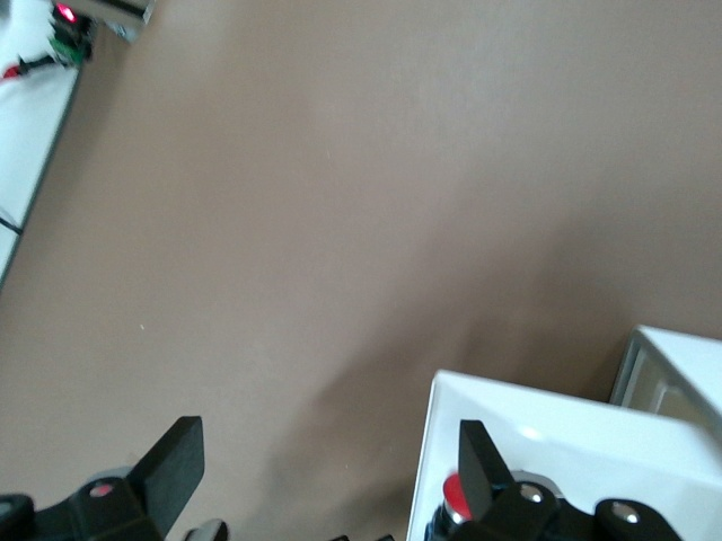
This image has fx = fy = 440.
Q1. How far from the spot at pixel (62, 484) is the spot at pixel (690, 437)?
A. 1330 millimetres
B. 3721 millimetres
C. 2225 millimetres
D. 795 millimetres
A1. D

Q2. How far from the spot at pixel (192, 74) is the spot at pixel (540, 64)?
A. 334 millimetres
B. 863 millimetres
C. 208 millimetres
D. 537 millimetres
A2. A

Q3. How far from the spot at pixel (617, 27) is the spot at pixel (247, 413)?
A. 541 millimetres
B. 1444 millimetres
C. 884 millimetres
D. 331 millimetres
A3. A

Q4. What depth would a depth sensor at the camera report for the spot at pixel (617, 27)?
A. 1072 millimetres
B. 611 millimetres
C. 348 millimetres
D. 1881 millimetres
A4. C

Q5. Checking: how far is the spot at pixel (540, 64) from my camera right now?
A. 231 millimetres
B. 367 millimetres
C. 146 millimetres
D. 583 millimetres
A5. B

Q6. If I'm looking through this camera, how far away is the spot at pixel (651, 183)?
A. 370 millimetres
B. 180 millimetres
A6. A

Q7. what is distance of the spot at pixel (192, 74) to the camera
A. 3153 millimetres
B. 1637 millimetres
C. 850 millimetres
D. 441 millimetres
A7. D

Q8. What's the distance to the spot at pixel (247, 413) from the camera position?
A. 259 millimetres
B. 535 millimetres
A8. B

